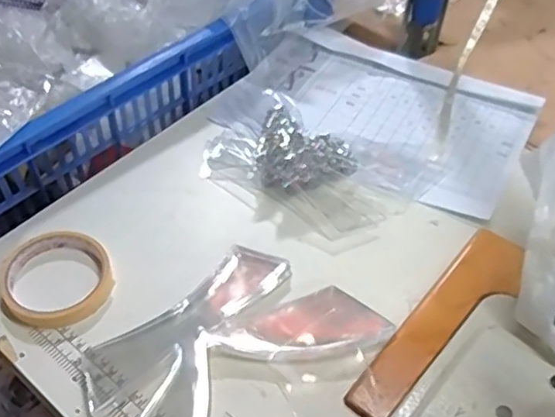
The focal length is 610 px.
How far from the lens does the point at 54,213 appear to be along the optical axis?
0.544 meters

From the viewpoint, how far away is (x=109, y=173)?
0.584m

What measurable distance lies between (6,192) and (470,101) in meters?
0.477

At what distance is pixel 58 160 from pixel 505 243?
0.418 metres

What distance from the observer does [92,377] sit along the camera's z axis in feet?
1.396

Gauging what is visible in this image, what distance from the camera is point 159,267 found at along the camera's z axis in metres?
0.507

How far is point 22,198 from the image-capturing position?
57.5cm

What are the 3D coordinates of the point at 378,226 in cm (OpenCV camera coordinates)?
(8.9, 1.8, 54.9)

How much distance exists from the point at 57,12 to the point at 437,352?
0.562m

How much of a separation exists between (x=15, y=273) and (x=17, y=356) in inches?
3.12

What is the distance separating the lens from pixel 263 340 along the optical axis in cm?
45.6

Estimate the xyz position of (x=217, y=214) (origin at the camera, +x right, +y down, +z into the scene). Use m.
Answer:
(-0.054, 0.006, 0.549)

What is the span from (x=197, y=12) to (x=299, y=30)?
0.116m

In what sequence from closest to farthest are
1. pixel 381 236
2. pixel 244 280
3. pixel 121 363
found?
pixel 121 363
pixel 244 280
pixel 381 236

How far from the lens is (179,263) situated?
19.94 inches

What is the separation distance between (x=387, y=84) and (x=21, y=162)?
394 mm

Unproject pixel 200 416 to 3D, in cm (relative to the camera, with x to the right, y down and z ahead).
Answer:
(-5.4, 14.7, 41.4)

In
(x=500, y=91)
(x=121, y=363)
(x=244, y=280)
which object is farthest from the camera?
(x=500, y=91)

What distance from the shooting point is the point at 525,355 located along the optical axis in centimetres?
43.9

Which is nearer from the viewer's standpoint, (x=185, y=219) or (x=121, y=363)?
(x=121, y=363)

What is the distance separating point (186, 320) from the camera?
1.490 ft

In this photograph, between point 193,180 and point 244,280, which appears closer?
point 244,280
